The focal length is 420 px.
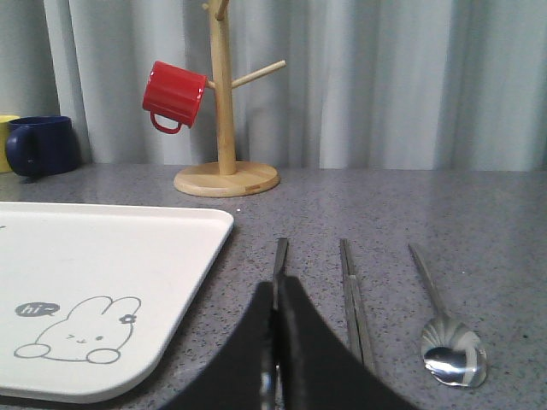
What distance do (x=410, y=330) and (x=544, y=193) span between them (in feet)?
1.235

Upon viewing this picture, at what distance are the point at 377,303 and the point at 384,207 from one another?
204mm

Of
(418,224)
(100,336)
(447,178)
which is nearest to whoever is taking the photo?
(100,336)

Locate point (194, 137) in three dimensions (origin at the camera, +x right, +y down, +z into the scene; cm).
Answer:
(-12.4, -9.4, 68.4)

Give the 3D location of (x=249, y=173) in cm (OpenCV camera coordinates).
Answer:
(-3.0, -3.0, 59.5)

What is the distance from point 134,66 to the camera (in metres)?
0.679

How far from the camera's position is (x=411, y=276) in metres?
0.349

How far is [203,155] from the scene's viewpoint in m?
0.697

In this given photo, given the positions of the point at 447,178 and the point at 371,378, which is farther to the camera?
the point at 447,178

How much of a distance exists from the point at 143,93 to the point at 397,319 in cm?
55.2

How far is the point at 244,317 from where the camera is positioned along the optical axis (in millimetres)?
92

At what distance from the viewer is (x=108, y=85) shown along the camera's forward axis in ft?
2.236

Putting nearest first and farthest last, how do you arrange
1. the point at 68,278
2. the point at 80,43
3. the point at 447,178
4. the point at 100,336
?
the point at 100,336 < the point at 68,278 < the point at 447,178 < the point at 80,43

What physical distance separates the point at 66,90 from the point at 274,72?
0.343 meters

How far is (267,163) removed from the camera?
2.223 ft

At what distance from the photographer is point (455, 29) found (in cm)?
58.4

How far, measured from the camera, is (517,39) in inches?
23.01

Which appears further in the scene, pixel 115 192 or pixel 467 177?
pixel 467 177

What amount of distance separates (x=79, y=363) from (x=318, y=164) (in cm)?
48.9

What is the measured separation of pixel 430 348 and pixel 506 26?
51.3 cm

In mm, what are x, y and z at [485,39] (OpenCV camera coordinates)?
(302, -218, 596)

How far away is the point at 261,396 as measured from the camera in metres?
0.064

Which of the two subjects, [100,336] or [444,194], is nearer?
[100,336]
